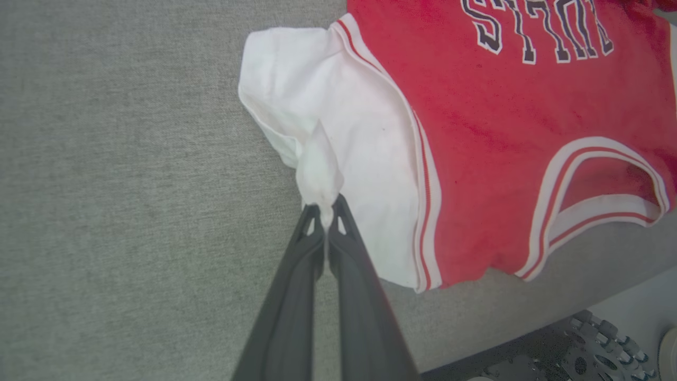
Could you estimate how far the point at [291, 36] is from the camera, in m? 0.14
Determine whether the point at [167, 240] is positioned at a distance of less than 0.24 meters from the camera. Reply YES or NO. YES
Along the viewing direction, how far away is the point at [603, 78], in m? 0.20
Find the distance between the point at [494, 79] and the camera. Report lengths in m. 0.18
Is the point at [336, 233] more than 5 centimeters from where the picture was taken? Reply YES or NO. YES
